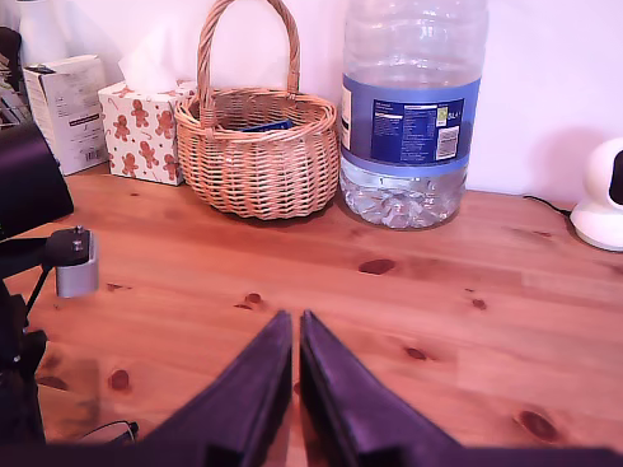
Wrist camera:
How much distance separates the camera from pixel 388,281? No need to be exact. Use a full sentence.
The depth of pixel 388,281 is 0.60 m.
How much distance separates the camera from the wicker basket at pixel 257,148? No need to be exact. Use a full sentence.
The depth of the wicker basket at pixel 257,148 is 0.64 m.
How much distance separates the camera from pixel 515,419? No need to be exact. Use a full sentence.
The depth of pixel 515,419 is 0.45 m.
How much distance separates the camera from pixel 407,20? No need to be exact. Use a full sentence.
The depth of pixel 407,20 is 0.58 m.
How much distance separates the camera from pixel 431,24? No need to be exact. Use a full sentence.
The depth of pixel 431,24 is 0.58 m.
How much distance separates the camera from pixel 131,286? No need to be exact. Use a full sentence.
The depth of pixel 131,286 is 0.59 m.
